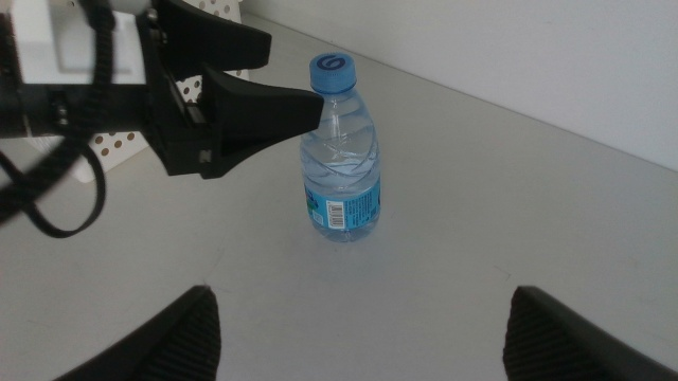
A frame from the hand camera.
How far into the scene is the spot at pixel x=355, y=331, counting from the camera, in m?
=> About 0.368 m from the camera.
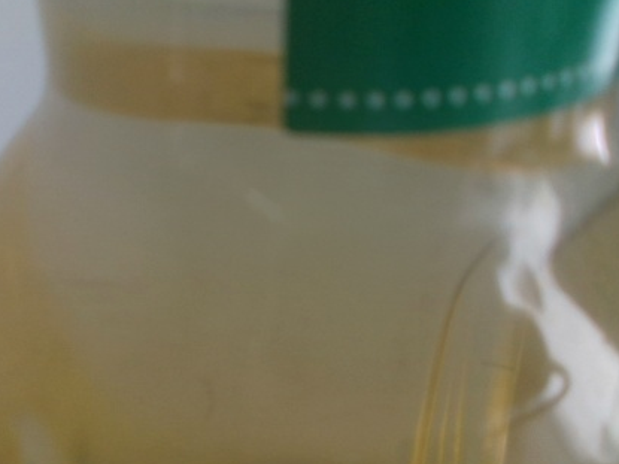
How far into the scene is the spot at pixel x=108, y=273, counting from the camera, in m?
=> About 0.240 m from the camera.
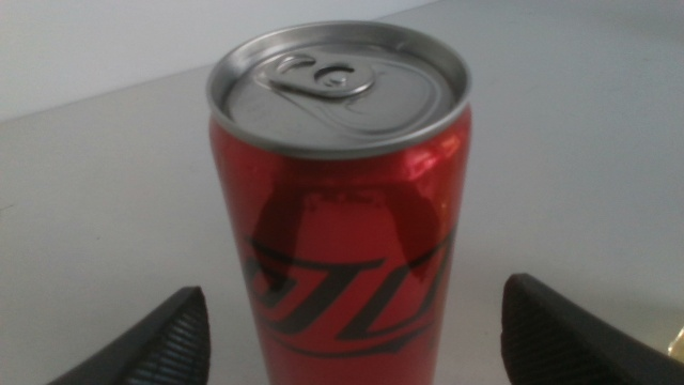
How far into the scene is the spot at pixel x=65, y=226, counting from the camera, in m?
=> About 0.281 m from the camera.
